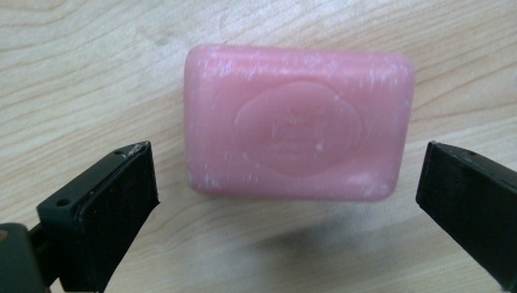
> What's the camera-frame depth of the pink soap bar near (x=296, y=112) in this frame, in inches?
3.3 in
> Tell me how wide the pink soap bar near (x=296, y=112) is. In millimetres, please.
48 mm
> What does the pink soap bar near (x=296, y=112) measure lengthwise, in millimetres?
73 mm
